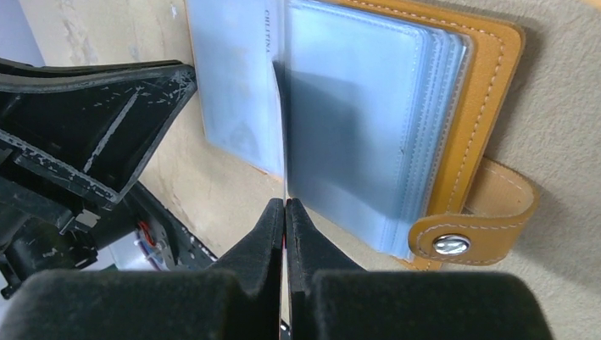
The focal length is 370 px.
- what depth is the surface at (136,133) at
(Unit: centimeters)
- Approximately 19.2 cm.
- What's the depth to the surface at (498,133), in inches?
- Depth: 4.4 in.
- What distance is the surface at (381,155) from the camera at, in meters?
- That's 0.130 m.
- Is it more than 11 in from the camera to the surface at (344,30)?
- no
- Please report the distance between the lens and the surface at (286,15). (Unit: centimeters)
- Roughly 13.3 cm.
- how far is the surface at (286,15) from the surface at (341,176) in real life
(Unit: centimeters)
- That's roughly 6.5 cm.
